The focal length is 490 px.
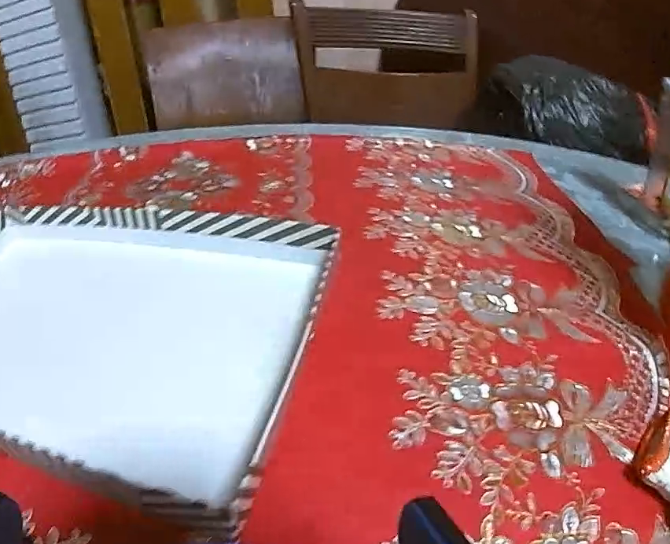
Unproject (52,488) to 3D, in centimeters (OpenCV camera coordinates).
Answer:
(-14.4, 11.1, 20.0)

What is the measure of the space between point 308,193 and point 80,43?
100.4cm

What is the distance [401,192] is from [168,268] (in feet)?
0.82

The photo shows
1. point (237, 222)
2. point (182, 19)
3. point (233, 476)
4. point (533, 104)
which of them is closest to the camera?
point (233, 476)

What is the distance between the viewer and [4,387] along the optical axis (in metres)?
0.25

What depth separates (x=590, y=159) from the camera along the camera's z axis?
0.67m

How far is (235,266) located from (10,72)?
1.10m

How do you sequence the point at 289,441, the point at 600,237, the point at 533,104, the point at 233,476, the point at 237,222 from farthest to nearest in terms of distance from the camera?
the point at 533,104 > the point at 600,237 > the point at 237,222 > the point at 289,441 > the point at 233,476

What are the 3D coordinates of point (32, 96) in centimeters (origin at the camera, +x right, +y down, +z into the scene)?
(-74.4, -50.7, 103.1)

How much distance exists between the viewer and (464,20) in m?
0.90

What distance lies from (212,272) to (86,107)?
1034 mm

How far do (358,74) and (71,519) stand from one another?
0.94 m

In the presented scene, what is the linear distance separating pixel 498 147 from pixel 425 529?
0.62 m

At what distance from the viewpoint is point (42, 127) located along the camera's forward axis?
1086 mm

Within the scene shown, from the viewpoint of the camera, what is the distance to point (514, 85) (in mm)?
789

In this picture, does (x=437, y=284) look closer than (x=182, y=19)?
Yes

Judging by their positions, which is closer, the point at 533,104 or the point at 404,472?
the point at 404,472

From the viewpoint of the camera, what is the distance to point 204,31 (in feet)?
3.13

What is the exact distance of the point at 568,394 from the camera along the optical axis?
0.28 meters

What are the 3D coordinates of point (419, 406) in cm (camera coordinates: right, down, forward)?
(5.0, 7.4, 26.5)

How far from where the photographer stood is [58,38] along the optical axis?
37.59 inches

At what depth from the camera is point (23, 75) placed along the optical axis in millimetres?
993

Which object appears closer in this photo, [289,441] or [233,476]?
[233,476]
